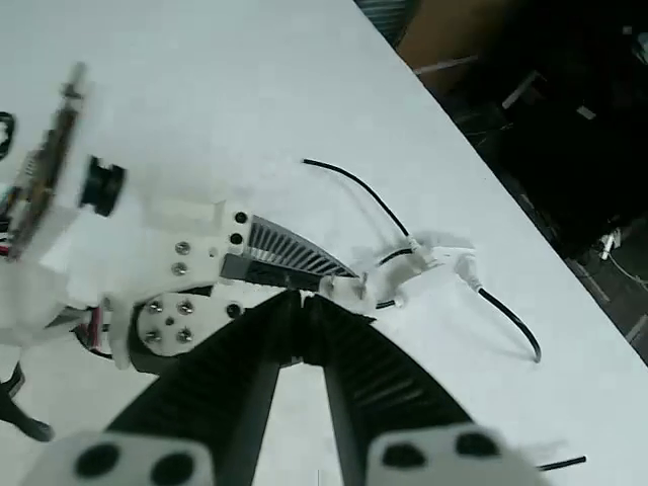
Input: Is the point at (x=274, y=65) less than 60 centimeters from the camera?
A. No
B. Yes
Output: B.
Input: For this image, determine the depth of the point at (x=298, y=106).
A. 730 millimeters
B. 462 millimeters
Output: B.
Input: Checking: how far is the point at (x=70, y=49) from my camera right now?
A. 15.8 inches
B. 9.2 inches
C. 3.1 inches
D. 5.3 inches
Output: A.
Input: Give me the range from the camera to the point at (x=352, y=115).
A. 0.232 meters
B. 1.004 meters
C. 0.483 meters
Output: C.
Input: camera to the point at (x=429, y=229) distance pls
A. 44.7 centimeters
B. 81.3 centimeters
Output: A.
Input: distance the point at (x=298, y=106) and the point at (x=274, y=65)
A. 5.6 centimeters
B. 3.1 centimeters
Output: A.
